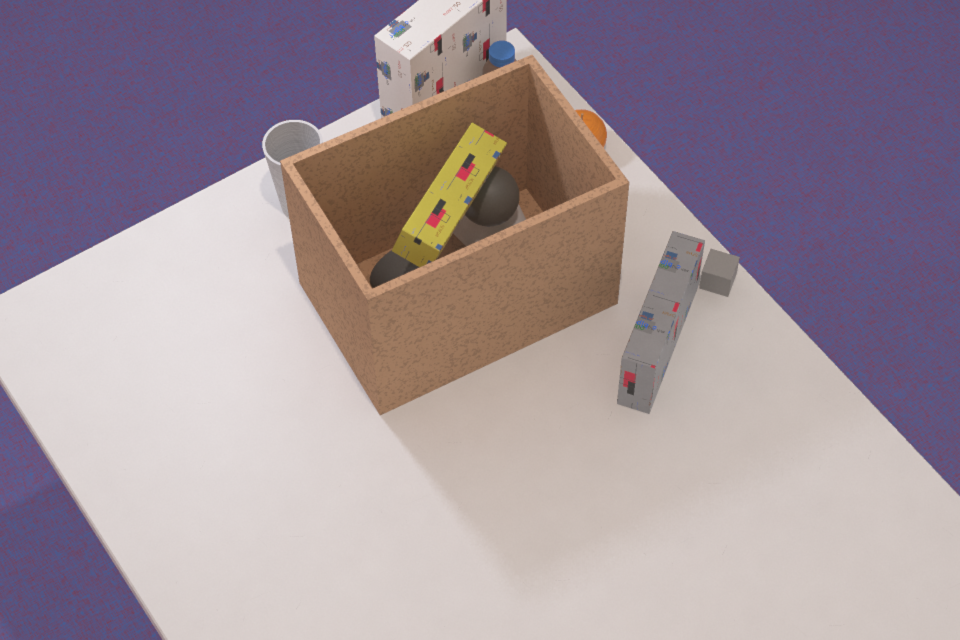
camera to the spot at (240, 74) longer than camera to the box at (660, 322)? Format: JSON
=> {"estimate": true}
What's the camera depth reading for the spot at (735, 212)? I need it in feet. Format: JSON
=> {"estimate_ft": 10.4}
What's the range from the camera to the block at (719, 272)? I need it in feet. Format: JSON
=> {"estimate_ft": 6.6}
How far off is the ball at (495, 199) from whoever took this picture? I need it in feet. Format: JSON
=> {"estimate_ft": 6.4}
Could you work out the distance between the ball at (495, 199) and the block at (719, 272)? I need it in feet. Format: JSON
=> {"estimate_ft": 0.9}
